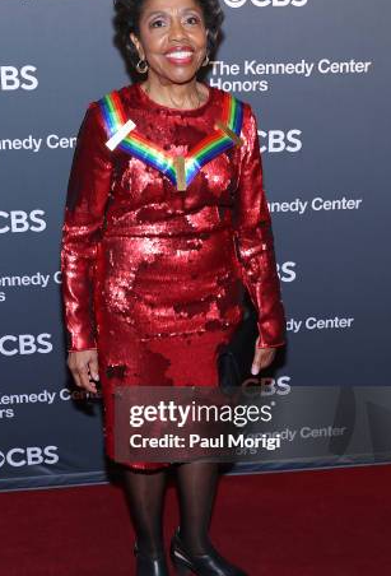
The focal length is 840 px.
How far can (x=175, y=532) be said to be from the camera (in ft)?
9.41

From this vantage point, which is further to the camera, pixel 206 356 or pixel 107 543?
pixel 107 543

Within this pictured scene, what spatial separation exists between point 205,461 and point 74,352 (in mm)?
524

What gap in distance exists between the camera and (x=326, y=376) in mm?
3410

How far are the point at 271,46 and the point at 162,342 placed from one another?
1.28m

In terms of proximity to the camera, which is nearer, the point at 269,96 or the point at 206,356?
the point at 206,356

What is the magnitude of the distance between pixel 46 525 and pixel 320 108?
1814mm

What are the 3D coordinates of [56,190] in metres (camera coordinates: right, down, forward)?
(-0.50, -0.35, 3.03)

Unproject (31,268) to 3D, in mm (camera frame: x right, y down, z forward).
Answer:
(-609, -73, 3089)

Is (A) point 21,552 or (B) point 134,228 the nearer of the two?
(B) point 134,228

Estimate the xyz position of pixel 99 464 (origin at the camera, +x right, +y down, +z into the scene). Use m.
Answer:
(-0.38, 0.71, 3.34)

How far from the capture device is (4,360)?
316cm

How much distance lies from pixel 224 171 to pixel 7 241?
1.10m

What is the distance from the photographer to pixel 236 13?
117 inches

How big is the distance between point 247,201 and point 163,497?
0.92 metres

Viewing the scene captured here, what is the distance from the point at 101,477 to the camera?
3.33 metres

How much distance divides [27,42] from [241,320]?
126 cm

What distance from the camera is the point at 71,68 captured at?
2.92 metres

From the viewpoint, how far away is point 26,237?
3.06m

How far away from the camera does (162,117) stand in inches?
86.9

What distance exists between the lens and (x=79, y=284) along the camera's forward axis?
230 cm
